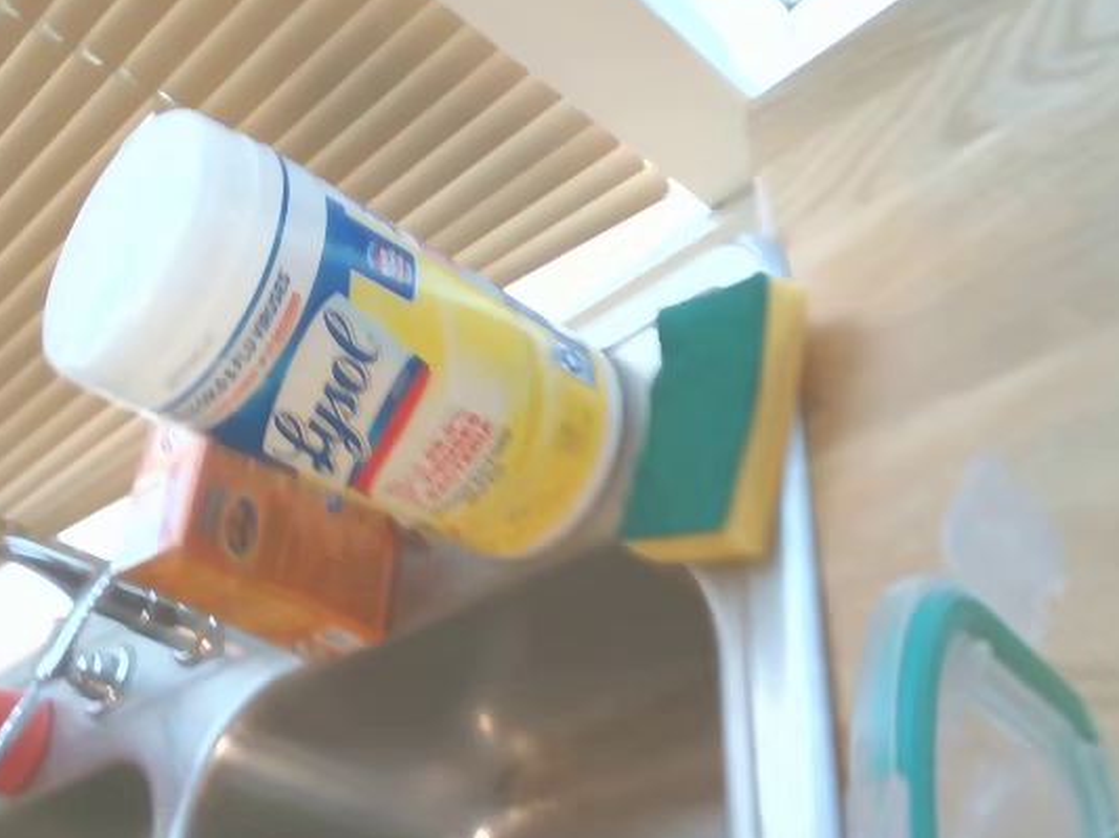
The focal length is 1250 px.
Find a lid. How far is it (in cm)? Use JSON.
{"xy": [983, 792], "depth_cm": 37.1}
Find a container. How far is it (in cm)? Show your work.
Position in the image: (231, 299)
Edges: (285, 466), (398, 229)
Span in pixels = sqrt((398 - 285)^2 + (466 - 229)^2) = 263 px
Actual span ≈ 9.9 cm
Distance = focal length * actual span / span in pixels = 1250 * 9.9 / 263 = 47.1 cm
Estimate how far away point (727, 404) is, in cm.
45.5
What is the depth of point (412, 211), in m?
0.711
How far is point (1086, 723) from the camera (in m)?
0.356
